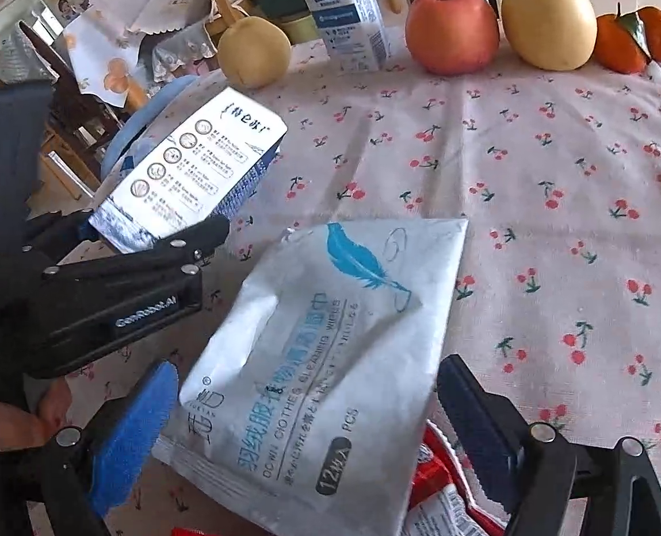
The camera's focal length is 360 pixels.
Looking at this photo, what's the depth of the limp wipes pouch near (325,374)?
Around 112mm.
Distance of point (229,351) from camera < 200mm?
yep
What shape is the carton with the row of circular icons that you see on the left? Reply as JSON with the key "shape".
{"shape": "rectangular box"}
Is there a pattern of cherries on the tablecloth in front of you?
Yes, the tablecloth is printed with small red cherries.
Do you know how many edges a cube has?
A cube has twelve edges.
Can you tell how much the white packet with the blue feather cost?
No, I can't tell its price from the photo.
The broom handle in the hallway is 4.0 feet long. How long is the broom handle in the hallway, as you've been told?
The broom handle in the hallway is 4.0 feet long.
